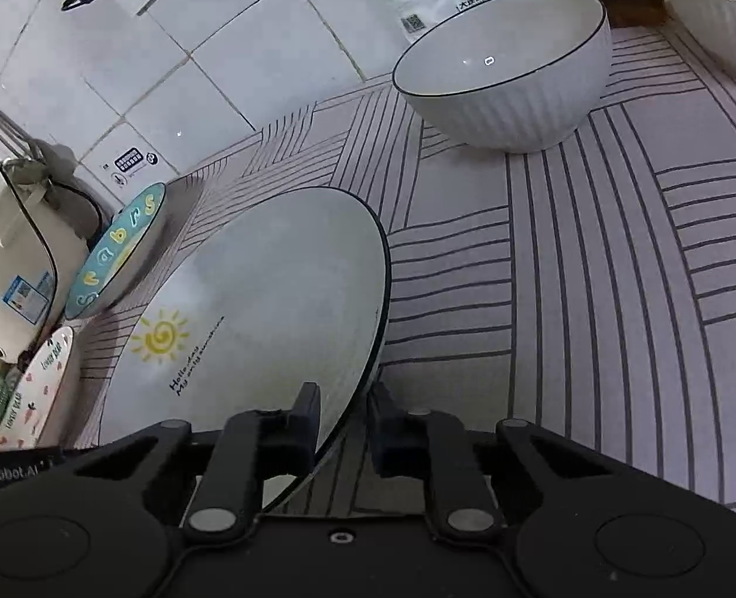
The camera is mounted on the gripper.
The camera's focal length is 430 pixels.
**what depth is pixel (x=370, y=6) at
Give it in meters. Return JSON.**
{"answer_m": 0.33}

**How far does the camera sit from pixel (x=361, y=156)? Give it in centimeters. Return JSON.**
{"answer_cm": 30}

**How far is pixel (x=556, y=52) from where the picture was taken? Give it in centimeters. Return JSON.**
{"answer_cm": 20}

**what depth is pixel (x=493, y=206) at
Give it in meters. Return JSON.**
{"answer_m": 0.20}

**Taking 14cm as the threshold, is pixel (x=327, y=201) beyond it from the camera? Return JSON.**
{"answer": true}

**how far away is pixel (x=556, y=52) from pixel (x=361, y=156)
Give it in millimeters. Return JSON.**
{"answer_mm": 152}

